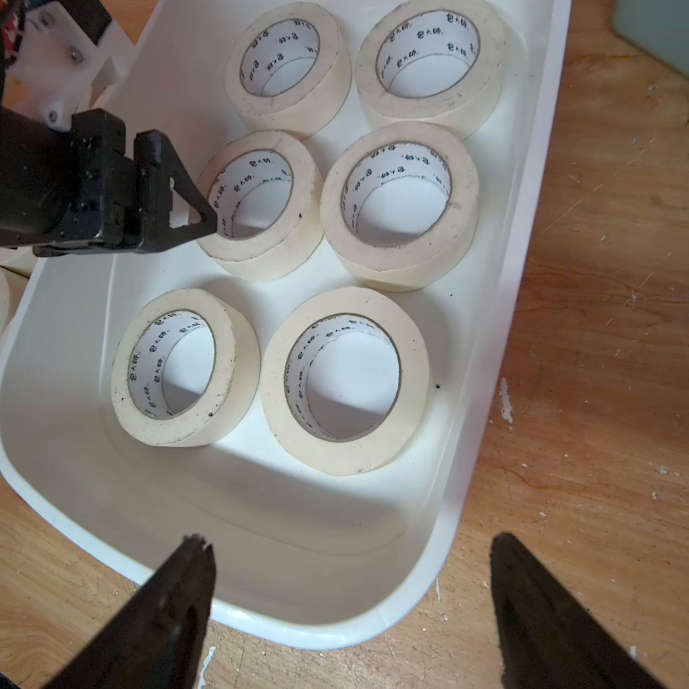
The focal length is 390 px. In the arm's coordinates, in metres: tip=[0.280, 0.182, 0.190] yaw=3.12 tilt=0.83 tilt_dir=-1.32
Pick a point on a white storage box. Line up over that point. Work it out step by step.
White storage box: pixel (331, 551)
Going straight down, the gripper lands at: (420, 508)
Gap right in the picture: about -0.058 m
Gap up in the picture: about -0.026 m
Picture right, in the arm's axes = (cos(yaw), sin(yaw)) = (cos(3.12), sin(3.12)) = (-1.000, 0.022)
Picture up, in the arm's axes = (-sin(yaw), cos(yaw)) = (-0.022, -1.000)
Move = gap right * picture right + gap up * picture up = -0.058 * (-1.000, 0.022) + (-0.026) * (-0.022, -1.000) = (0.059, 0.025) m
Goal = tip + move = (0.280, 0.182) + (0.059, 0.025) = (0.339, 0.207) m
Distance to move = sqrt(0.059^2 + 0.025^2) = 0.064 m
Already lined up (within 0.02 m)? 0.064 >= 0.02, so no
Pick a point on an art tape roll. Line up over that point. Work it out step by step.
Art tape roll: pixel (181, 312)
Going straight down, the gripper lands at: (420, 508)
Gap right in the picture: about -0.179 m
Gap up in the picture: about 0.131 m
Picture right, in the arm's axes = (cos(yaw), sin(yaw)) = (cos(3.12), sin(3.12)) = (-1.000, 0.022)
Picture up, in the arm's axes = (-sin(yaw), cos(yaw)) = (-0.022, -1.000)
Move = gap right * picture right + gap up * picture up = -0.179 * (-1.000, 0.022) + 0.131 * (-0.022, -1.000) = (0.176, -0.135) m
Goal = tip + move = (0.280, 0.182) + (0.176, -0.135) = (0.456, 0.047) m
Distance to move = sqrt(0.176^2 + (-0.135)^2) = 0.222 m
Already lined up (within 0.02 m)? 0.222 >= 0.02, so no
